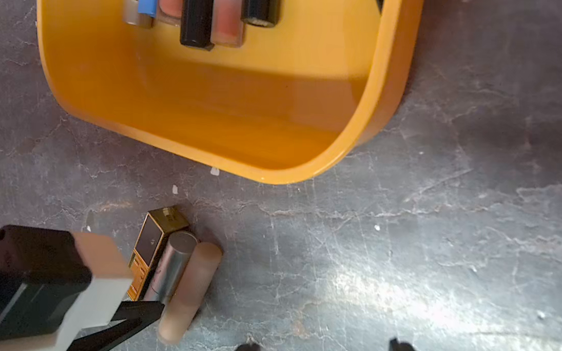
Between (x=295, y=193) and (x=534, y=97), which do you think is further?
(x=295, y=193)

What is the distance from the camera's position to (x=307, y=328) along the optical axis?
224 mm

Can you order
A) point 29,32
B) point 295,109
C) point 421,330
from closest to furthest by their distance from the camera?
1. point 421,330
2. point 295,109
3. point 29,32

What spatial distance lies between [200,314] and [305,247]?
12.0 centimetres

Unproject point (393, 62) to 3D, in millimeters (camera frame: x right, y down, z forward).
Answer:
(40, -37, 116)

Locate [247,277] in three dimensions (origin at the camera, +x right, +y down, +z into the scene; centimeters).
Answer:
(-2.2, 6.7, 25.1)

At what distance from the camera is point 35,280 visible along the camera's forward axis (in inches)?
5.40

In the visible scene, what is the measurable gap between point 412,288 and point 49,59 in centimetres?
26.5

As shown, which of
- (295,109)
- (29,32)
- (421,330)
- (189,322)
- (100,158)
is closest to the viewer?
(421,330)

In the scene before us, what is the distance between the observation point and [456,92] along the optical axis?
0.511 feet

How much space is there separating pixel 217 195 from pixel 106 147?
0.15 meters

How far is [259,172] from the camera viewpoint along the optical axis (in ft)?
0.47

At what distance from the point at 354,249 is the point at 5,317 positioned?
0.504ft

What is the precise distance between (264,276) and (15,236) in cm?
13.8

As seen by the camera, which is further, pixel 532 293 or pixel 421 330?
pixel 421 330

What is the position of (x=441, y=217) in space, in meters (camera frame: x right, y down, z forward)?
(0.081, 0.020, 0.166)

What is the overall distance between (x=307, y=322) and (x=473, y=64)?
0.17 m

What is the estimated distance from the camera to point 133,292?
296 mm

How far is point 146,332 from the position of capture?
0.33 m

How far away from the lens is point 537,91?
136 mm

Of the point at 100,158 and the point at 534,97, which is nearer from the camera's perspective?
the point at 534,97

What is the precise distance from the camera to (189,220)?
282mm

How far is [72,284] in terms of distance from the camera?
0.486 feet
